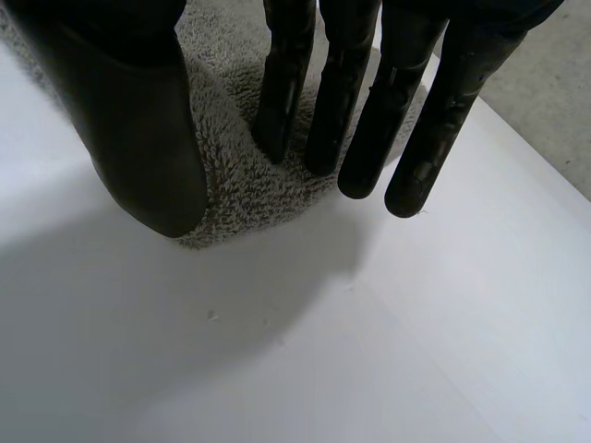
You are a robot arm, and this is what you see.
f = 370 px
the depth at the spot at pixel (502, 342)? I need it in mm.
326 mm.
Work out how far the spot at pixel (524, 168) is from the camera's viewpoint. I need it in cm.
51.0 cm.
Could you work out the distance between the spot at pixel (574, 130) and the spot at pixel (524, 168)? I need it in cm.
10.7 cm.
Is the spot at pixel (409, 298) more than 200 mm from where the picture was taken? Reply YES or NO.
YES.
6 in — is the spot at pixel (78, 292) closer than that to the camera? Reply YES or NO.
NO.
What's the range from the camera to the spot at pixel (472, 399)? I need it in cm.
28.4 cm.
